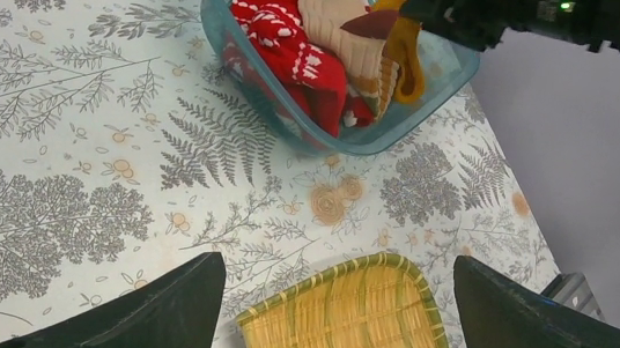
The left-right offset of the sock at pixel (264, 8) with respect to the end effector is 2.9 inches to the left.
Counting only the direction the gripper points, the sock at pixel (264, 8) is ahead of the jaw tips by 13.5 inches.
